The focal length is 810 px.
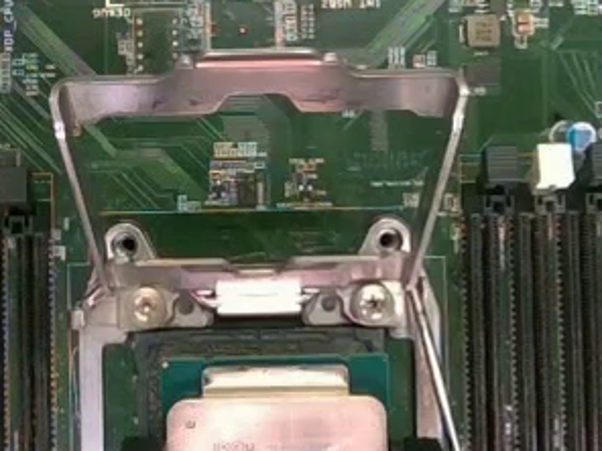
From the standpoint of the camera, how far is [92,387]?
168 millimetres

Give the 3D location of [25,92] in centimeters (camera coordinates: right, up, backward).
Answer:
(-5.9, 2.8, -16.7)

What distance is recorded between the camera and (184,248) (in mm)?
171

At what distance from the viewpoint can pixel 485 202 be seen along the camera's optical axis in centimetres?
17.3

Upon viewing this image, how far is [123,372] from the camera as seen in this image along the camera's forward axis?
0.552 feet

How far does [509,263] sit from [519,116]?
3.1cm

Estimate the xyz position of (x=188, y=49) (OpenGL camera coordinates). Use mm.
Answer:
(-24, 38, -169)

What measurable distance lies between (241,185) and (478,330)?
5.8 centimetres

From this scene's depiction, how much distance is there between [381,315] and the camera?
6.70 inches

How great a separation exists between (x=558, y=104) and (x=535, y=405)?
64 millimetres

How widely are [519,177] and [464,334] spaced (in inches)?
1.39

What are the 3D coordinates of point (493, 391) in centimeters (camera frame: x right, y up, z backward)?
(4.0, -3.4, -17.5)

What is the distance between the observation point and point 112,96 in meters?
0.12

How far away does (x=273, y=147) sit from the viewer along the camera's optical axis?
0.17 meters

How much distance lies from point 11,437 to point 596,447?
122mm

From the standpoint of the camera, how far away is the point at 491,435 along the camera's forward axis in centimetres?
17.6

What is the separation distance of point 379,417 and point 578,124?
7.1cm

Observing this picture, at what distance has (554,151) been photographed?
0.517ft
